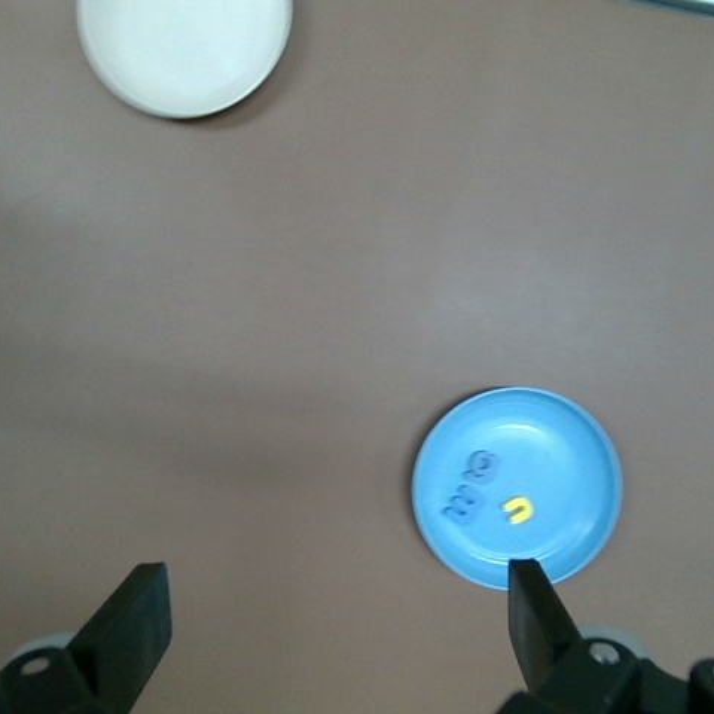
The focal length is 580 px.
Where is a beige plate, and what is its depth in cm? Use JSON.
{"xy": [185, 51], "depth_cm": 55.5}
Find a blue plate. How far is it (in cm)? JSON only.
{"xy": [568, 446], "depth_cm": 56.1}
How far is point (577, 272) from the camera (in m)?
0.563
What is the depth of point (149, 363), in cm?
57.2
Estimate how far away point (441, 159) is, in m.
0.561
